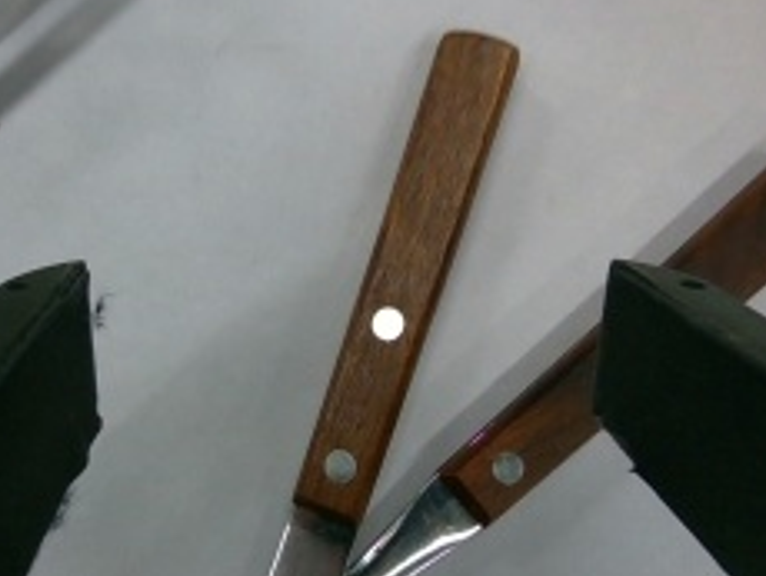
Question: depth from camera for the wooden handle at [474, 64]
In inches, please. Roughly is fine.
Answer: 6 in

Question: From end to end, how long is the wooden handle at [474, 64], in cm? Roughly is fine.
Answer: 10 cm

